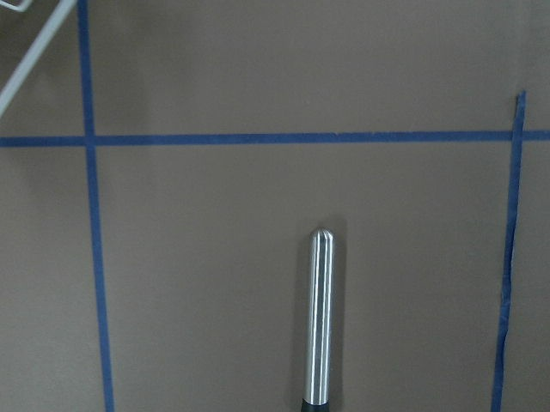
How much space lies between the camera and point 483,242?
15.33 inches

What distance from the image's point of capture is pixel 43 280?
40.7cm

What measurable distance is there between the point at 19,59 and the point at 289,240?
30.7 centimetres

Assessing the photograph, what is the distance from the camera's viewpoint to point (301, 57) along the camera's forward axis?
368mm

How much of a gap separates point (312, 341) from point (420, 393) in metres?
0.132

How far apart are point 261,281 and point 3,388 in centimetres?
30.4

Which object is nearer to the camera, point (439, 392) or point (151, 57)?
point (151, 57)

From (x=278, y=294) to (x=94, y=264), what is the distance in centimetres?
18.8

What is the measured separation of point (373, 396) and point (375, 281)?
125 millimetres

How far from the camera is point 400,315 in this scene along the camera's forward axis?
0.402 metres

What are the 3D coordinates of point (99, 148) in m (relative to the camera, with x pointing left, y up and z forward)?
(0.170, 0.058, 0.385)

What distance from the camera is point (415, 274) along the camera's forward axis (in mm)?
395

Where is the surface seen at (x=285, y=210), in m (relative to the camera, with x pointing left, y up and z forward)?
(-0.010, -0.002, 0.389)

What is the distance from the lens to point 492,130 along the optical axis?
0.374 meters

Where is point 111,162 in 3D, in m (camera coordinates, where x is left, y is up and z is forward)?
(0.159, 0.044, 0.387)

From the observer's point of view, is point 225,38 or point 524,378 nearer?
point 225,38

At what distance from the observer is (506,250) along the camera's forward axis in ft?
1.280

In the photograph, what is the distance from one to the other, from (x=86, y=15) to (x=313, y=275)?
0.322 meters

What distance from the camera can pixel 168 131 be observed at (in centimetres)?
38.1

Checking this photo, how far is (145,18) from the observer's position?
367 mm

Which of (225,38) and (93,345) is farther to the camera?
(93,345)
